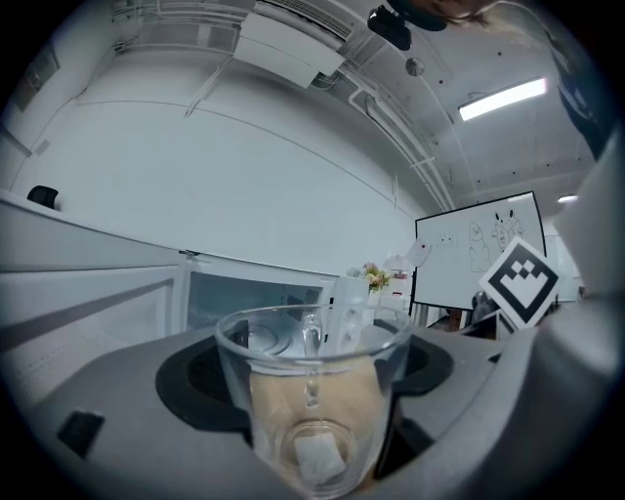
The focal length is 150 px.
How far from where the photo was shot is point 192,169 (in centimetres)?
79.6

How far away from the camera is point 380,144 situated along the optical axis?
2.103 metres

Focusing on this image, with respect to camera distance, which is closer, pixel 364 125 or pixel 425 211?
pixel 364 125

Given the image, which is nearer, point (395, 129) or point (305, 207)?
point (305, 207)

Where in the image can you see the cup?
(314, 392)

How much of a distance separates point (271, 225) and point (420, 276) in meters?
1.517

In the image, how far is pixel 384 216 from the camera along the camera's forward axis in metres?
1.865

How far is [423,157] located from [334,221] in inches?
74.60

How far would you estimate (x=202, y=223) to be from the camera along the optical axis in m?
0.836

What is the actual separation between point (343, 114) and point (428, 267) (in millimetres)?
2343

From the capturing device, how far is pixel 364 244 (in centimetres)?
160.0

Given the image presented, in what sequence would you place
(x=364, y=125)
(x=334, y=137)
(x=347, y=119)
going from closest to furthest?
(x=334, y=137), (x=347, y=119), (x=364, y=125)

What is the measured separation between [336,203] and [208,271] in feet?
4.519

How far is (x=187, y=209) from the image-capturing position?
781 mm

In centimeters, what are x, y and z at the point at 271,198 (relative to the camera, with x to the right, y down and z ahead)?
(-31.2, -40.4, 109.7)

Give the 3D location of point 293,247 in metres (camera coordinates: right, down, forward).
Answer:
(-0.147, -0.021, 1.162)

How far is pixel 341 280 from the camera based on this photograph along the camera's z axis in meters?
0.372

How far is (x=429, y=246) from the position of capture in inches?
50.61
